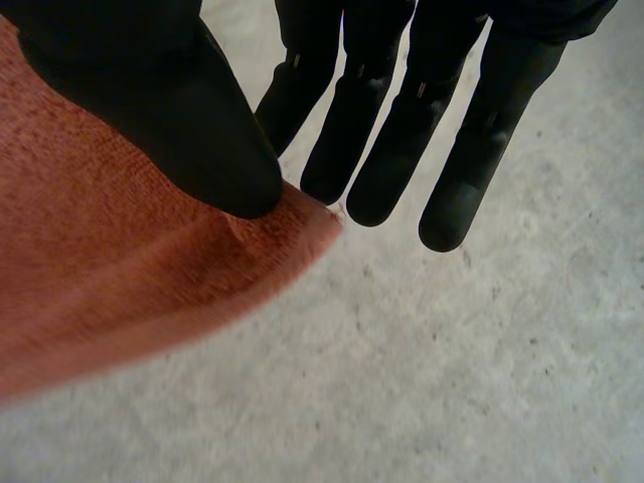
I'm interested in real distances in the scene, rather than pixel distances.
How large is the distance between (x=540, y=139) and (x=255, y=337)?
50.2cm

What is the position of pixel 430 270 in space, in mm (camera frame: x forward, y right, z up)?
(531, 149, -43)

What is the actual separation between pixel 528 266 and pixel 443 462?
11.06 inches

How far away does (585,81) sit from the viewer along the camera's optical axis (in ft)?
2.020

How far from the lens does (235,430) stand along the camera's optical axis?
46.5 centimetres

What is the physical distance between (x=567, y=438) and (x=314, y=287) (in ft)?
1.238

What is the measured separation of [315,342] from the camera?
1.626ft

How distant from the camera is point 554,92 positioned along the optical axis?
60.9 cm

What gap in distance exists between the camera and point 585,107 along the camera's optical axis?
1.987ft

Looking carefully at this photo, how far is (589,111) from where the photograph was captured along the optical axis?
1.985 feet

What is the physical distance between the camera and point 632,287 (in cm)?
55.2

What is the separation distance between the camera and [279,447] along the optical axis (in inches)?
18.34

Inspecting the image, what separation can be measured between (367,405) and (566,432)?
262 millimetres

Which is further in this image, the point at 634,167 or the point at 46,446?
the point at 634,167

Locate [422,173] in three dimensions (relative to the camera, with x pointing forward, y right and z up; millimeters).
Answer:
(563, 147, 92)

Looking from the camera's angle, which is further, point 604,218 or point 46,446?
point 604,218

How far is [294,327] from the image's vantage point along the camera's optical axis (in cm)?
49.7

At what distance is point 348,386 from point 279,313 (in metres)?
0.125

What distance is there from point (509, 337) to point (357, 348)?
20.5 cm

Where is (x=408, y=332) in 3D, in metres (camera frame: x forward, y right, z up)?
(0.510, 0.115, -0.122)
